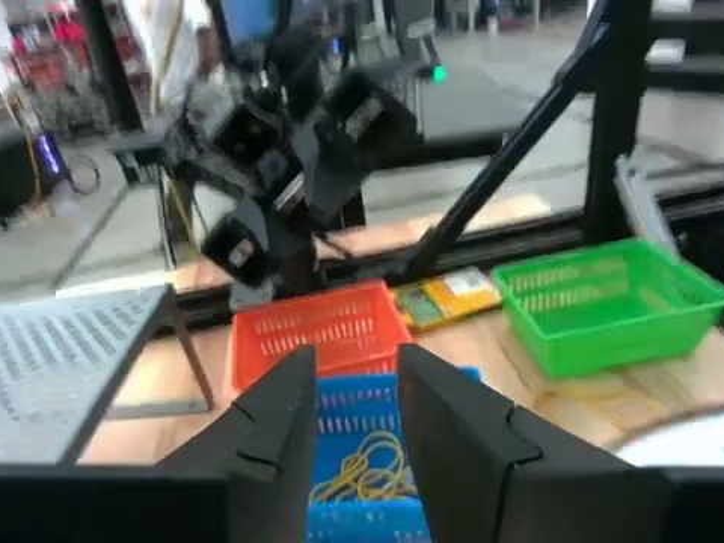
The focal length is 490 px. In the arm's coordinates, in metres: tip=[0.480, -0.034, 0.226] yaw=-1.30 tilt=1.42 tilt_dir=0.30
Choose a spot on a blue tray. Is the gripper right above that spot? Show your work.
Blue tray: pixel (358, 409)
Spot straight below the gripper: below the picture
Gap right in the picture ≈ -0.017 m
Gap up in the picture ≈ 0.200 m
Picture right, in the arm's axes = (cos(yaw), sin(yaw)) = (cos(-1.30), sin(-1.30)) = (0.267, -0.964)
Picture up, in the arm's axes = (-sin(yaw), cos(yaw)) = (0.964, 0.267)
Move = gap right · picture right + gap up · picture up = -0.017 · (0.267, -0.964) + 0.200 · (0.964, 0.267) = (0.188, 0.070) m
New position = tip + move = (0.480, -0.034) + (0.188, 0.070) = (0.668, 0.036) m
Length of the move = √(0.188² + 0.070²) = 0.201 m
Lined up (within 0.02 m)? 0.201 ≥ 0.02, so no
